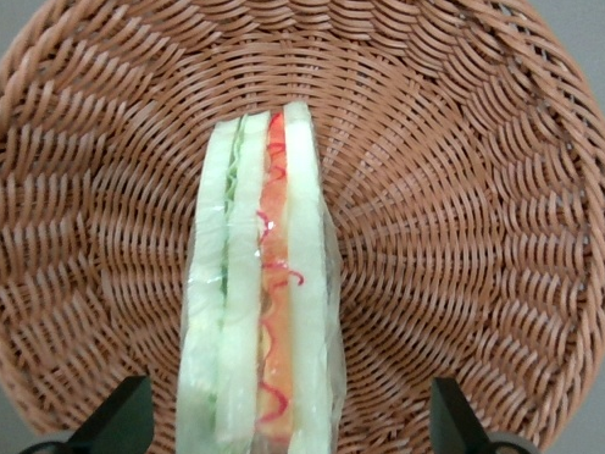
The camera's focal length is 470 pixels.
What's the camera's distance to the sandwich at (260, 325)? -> Depth: 15.8 centimeters.
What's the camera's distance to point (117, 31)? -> Depth: 21.1 centimeters.
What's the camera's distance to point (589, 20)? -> Depth: 22.9 centimeters.
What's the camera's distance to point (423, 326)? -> Depth: 24.7 centimeters.
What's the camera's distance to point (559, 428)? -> Depth: 20.6 centimeters.
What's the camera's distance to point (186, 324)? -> Depth: 16.5 centimeters.
